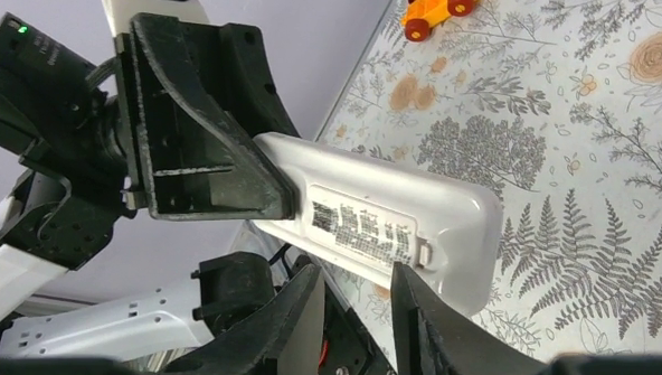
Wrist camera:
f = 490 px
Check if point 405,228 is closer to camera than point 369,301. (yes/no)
Yes

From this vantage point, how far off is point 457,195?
162 millimeters

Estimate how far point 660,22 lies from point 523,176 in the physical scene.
146 millimeters

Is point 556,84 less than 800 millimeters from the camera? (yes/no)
Yes

